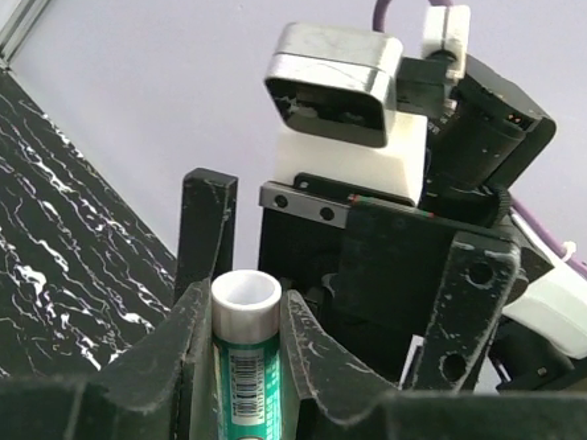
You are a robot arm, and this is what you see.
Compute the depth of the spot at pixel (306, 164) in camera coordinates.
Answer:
21.3 cm.
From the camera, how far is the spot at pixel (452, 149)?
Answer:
24.3 cm.
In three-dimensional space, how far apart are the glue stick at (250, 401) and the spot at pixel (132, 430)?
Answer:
10.5 cm.
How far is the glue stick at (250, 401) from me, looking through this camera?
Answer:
14.7 cm.
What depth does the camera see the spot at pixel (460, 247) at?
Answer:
17.6 cm.
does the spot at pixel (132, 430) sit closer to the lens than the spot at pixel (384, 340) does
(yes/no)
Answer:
Yes.
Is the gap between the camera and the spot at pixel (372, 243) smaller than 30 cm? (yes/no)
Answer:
Yes.
